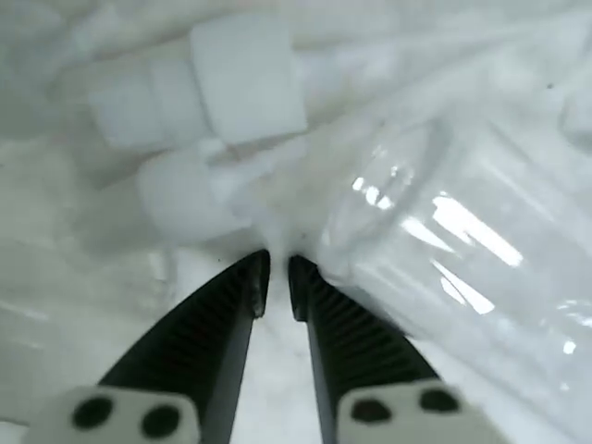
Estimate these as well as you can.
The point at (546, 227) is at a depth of 11.9 cm.
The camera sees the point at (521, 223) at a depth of 11.9 cm.
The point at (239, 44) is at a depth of 9.0 cm.
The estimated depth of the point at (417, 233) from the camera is 12.2 cm.
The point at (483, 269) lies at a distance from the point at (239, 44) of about 9.4 cm.
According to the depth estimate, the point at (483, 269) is 12.7 cm from the camera.
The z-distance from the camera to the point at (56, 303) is 13.9 cm.
